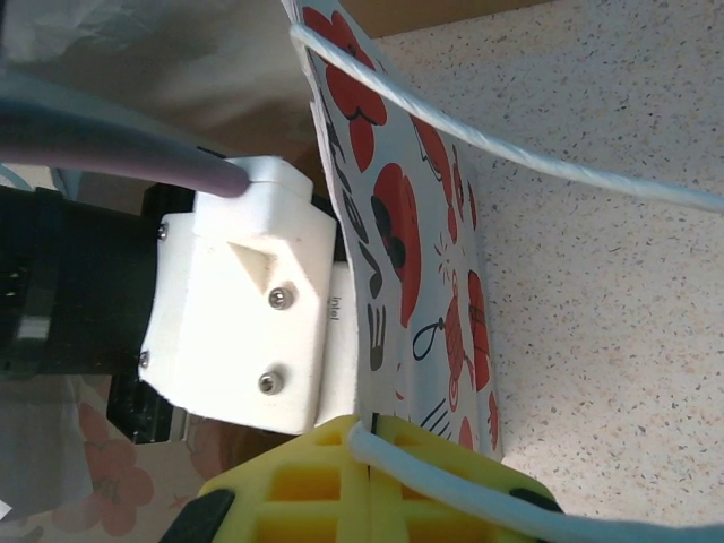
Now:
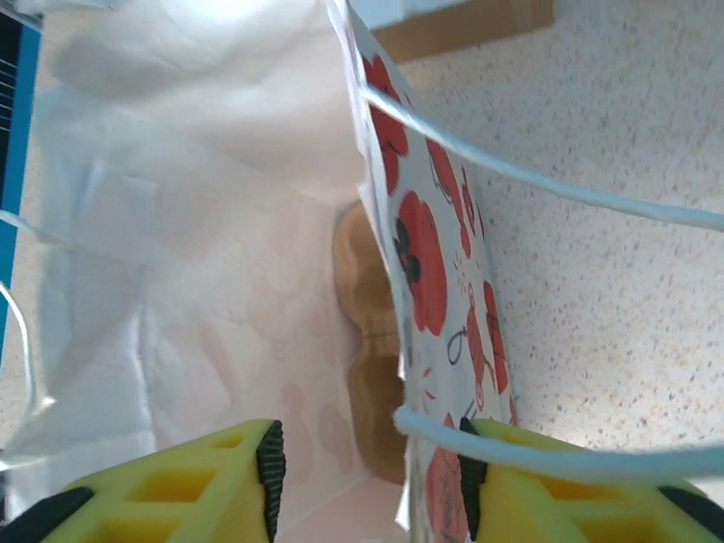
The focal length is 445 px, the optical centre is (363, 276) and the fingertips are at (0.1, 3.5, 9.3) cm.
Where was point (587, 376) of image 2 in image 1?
[586, 378]
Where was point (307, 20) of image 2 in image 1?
out of view
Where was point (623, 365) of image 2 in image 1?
[625, 369]
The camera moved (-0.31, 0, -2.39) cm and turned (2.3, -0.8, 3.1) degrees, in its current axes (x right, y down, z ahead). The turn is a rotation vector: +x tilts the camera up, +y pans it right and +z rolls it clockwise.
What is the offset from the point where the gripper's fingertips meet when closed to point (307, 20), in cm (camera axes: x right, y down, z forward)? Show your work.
Match in image 1: out of view, so can't triangulate
Depth by eye ≈ 16.4 cm
Right of the camera = (x - centre x) × depth / focal length = (307 - 363) × 16.4 / 445 = -2.1 cm
Down from the camera = (y - centre y) × depth / focal length = (20 - 276) × 16.4 / 445 = -9.4 cm
Offset = (right, down, depth) - fingertips = (-2.1, -9.4, 16.4) - (0.1, 3.5, 9.3) = (-2.2, -12.9, 7.1) cm
Would the fingertips close on that exact spot? no
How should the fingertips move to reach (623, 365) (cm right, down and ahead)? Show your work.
Match in image 1: (625, 369)
Lens distortion: small
Corrected for the turn = (625, 369) rotated by (-2.3, 0.8, -3.1) degrees = (641, 374)
Shift in x = 641 - 623 = 18 px
Pixels from centre = 641 - 363 = 278 px
Depth = (focal length × move right - pixels from centre × move ahead) / shift = (445 × (-0.31) - 278 × (-2.39)) / 18 = (-137.95 - (-664.42)) / 18 = 526.47 / 18 = 29.2 cm
Right of the camera ≈ 17.3 cm
Down from the camera ≈ 6.0 cm
Offset = (right, down, depth) - fingertips = (17.3, 6.0, 29.2) - (0.1, 3.5, 9.3) = (17.2, 2.5, 19.9) cm
Would the fingertips close on that exact spot? no
